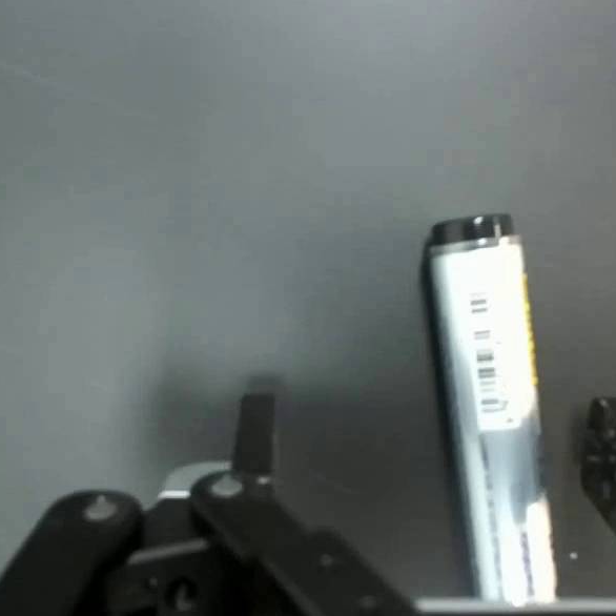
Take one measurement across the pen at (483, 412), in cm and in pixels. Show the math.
Actual size ≈ 2.0 cm
Edge pixels: (442, 417), (538, 406)
Size in pixels = sqrt((538 - 442)^2 + (417 - 406)^2) = 97 px
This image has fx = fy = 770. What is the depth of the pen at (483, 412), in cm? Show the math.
Depth = focal length * actual size / size in pixels = 770 * 2.0 / 97 = 15.9 cm
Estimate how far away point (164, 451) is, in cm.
17.9
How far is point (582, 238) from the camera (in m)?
0.17
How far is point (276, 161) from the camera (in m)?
0.17
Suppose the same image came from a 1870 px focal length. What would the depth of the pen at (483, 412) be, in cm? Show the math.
Depth = focal length * actual size / size in pixels = 1870 * 2.0 / 97 = 38.6 cm
